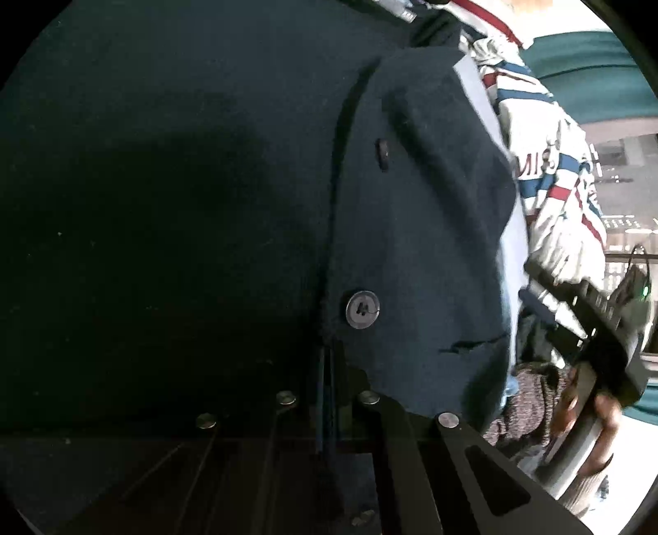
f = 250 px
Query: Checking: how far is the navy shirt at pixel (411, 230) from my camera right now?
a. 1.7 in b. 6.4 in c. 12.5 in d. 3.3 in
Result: b
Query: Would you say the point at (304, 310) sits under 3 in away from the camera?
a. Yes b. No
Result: b
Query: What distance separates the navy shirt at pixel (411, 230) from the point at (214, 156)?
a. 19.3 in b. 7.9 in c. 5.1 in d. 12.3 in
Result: c
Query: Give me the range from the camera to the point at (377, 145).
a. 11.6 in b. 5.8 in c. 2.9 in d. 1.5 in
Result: b
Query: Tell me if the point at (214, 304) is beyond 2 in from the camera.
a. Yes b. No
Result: a
